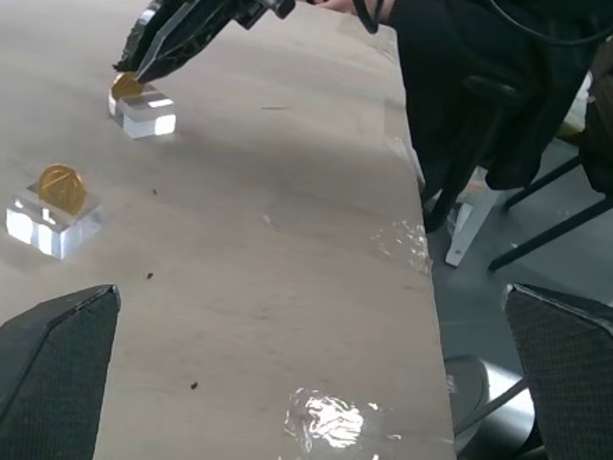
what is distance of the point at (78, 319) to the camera 7.9 cm
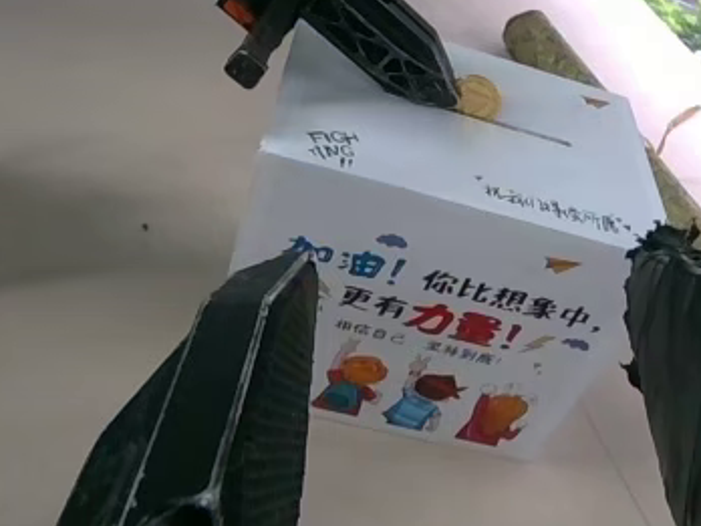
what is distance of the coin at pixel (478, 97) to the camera 34.8 cm
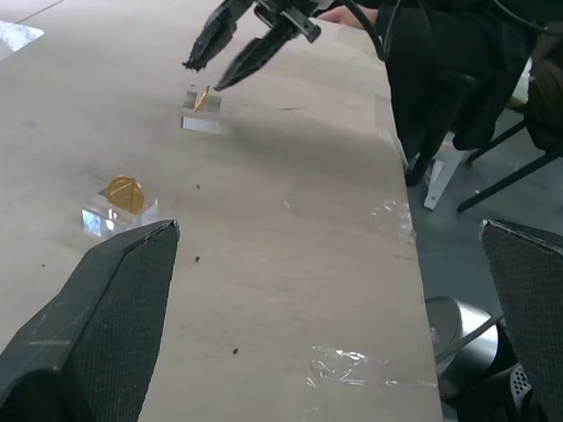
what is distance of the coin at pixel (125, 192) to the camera 24.0 cm
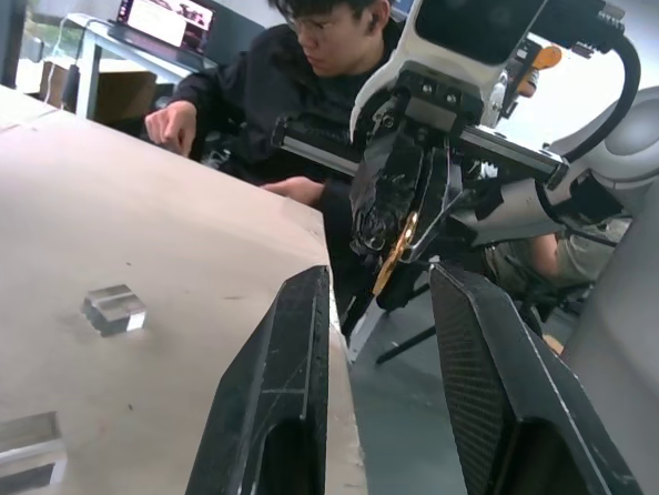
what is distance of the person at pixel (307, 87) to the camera 89.7 cm
